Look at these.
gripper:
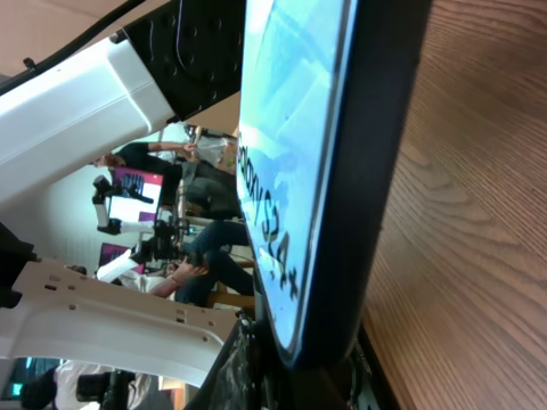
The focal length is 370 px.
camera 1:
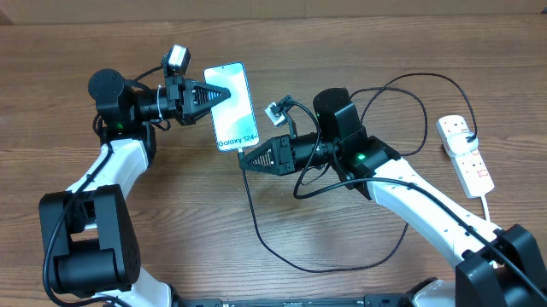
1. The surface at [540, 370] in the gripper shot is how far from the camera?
9.8 in
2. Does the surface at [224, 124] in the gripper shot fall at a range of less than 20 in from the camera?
No
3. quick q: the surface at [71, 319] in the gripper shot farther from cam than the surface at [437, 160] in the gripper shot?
No
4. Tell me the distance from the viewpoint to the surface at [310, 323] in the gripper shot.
2.5 in
